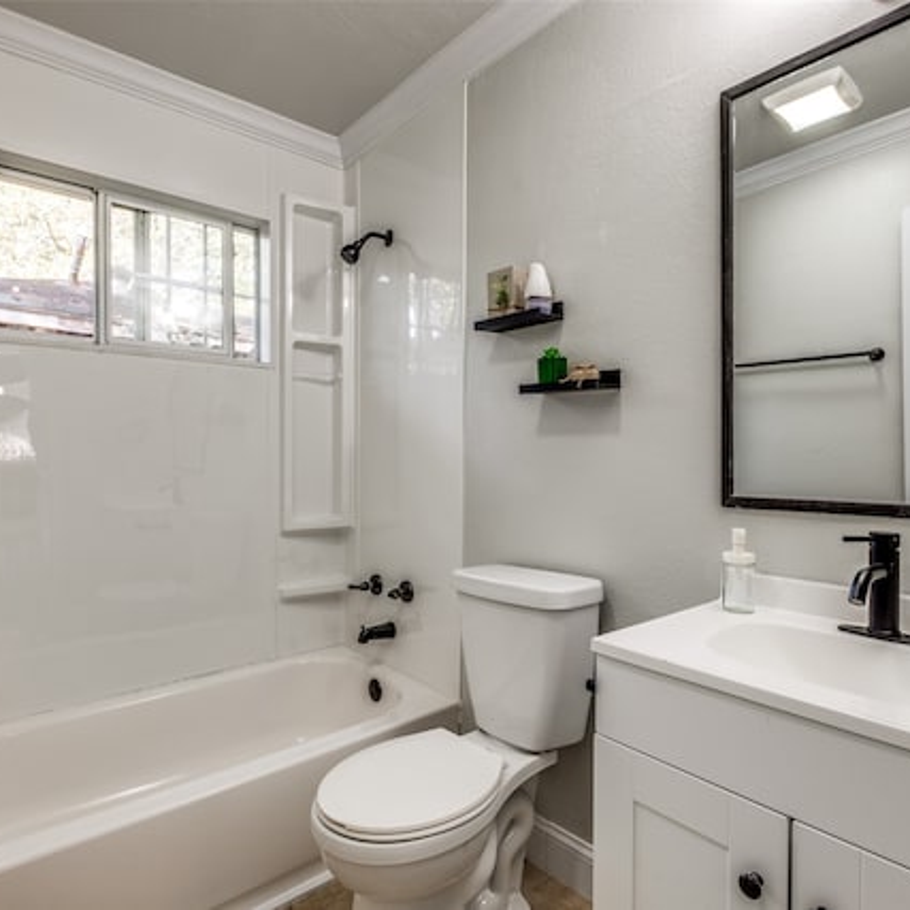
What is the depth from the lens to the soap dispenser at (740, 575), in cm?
124.0
